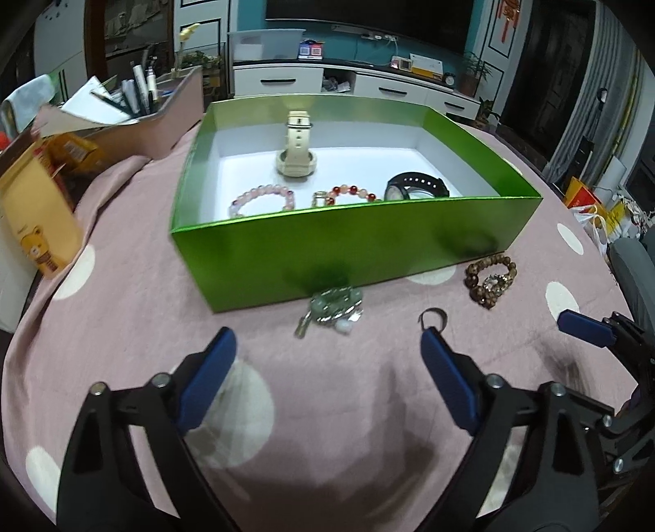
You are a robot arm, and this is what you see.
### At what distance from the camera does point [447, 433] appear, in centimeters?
Approximately 11.1 cm.

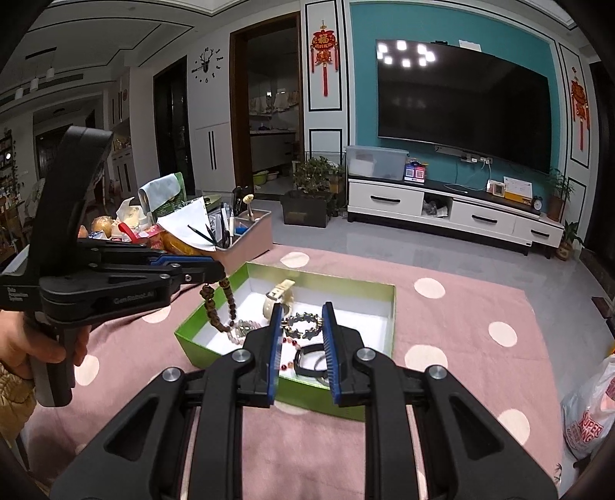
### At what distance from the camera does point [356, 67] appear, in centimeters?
Approximately 157.8 cm.

